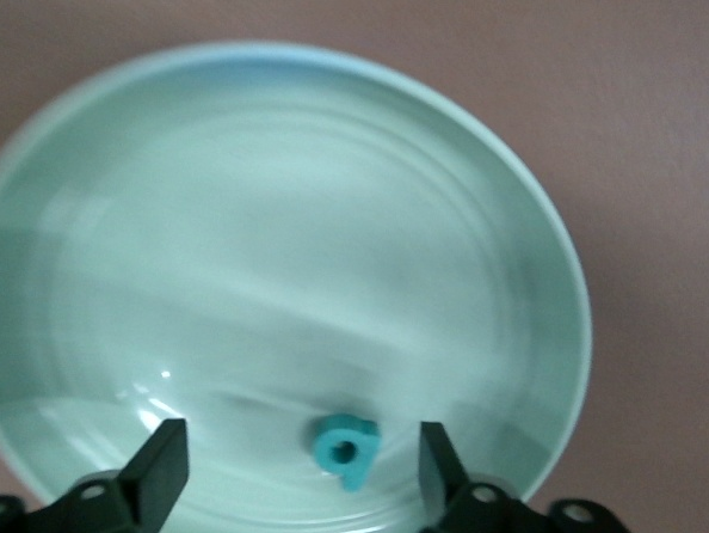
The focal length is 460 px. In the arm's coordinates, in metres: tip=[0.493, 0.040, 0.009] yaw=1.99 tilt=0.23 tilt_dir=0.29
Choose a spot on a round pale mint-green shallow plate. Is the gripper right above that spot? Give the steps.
Round pale mint-green shallow plate: at (253, 240)
Where the gripper would land: (309, 412)
Gap right in the image ≈ -0.016 m
Gap up in the image ≈ 0.069 m
Image right, in the arm's axes = (cos(yaw), sin(yaw)) = (cos(1.99), sin(1.99)) = (-0.407, 0.913)
Image up, in the arm's axes = (-sin(yaw), cos(yaw)) = (-0.913, -0.407)
Move = gap right * image right + gap up * image up = -0.016 * (-0.407, 0.913) + 0.069 * (-0.913, -0.407) = (-0.056, -0.043) m
New position = tip + move = (0.493, 0.040) + (-0.056, -0.043) = (0.437, -0.003) m
Length of the move = sqrt((-0.056)^2 + (-0.043)^2) = 0.071 m
Lined up (within 0.02 m)? 0.071 >= 0.02, so no
